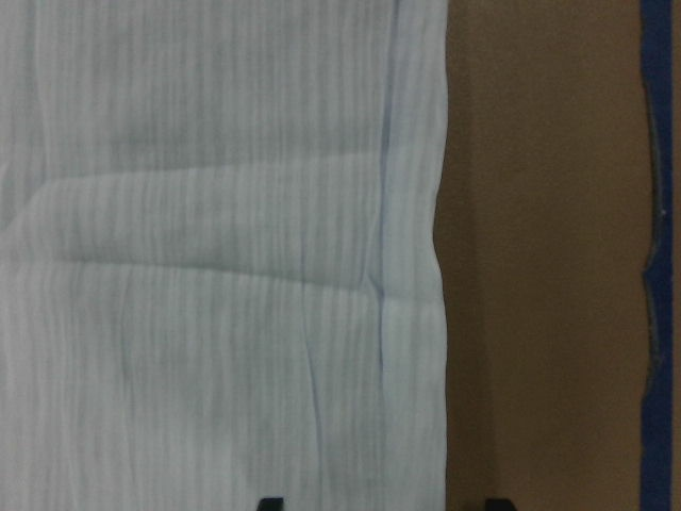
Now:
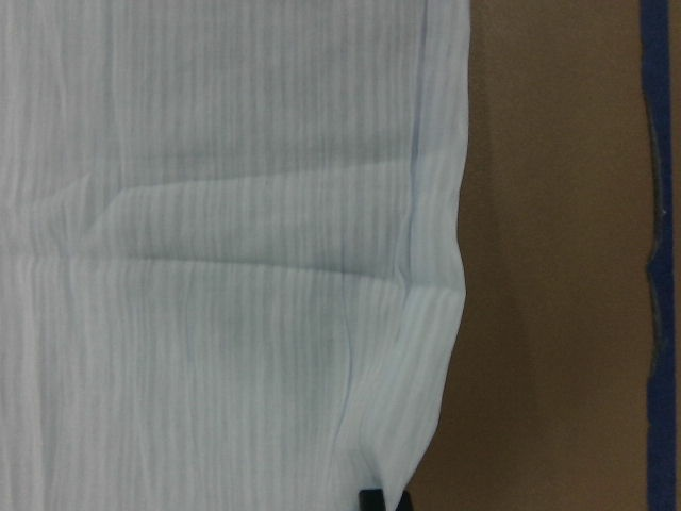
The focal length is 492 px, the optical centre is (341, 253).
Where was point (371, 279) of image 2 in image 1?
[336, 289]
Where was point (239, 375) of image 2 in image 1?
[184, 395]
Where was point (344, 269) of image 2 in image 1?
[304, 277]
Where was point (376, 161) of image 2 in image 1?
[341, 152]
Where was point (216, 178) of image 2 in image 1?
[157, 169]
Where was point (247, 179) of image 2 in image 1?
[192, 170]
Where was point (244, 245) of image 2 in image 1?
[189, 247]
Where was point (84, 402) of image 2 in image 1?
[4, 427]
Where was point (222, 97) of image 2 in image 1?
[164, 75]
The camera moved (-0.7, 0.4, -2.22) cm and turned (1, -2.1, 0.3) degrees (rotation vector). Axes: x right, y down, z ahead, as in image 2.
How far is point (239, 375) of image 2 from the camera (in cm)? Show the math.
Match in image 1: (184, 395)
Lens distortion: small
Without the rotation = (184, 395) rotated by (-1, 2.1, -0.3) degrees = (204, 404)
Shift in x = 204 - 239 = -35 px
Pixels from centre = 204 - 341 = -137 px
Depth = (focal length * move right - pixels from centre * move ahead) / shift = (492 * (-0.7) - (-137) * (-2.22)) / (-35) = (-344.4 - 304.14) / (-35) = -648.54 / (-35) = 18.5 cm
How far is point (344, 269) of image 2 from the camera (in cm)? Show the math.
Match in image 1: (304, 277)
Lens distortion: small
Without the rotation = (304, 277) rotated by (-1, 2.1, -0.3) degrees = (322, 286)
Shift in x = 322 - 344 = -22 px
Pixels from centre = 322 - 341 = -19 px
Depth = (focal length * move right - pixels from centre * move ahead) / shift = (492 * (-0.7) - (-19) * (-2.22)) / (-22) = (-344.4 - 42.18) / (-22) = -386.58 / (-22) = 17.6 cm
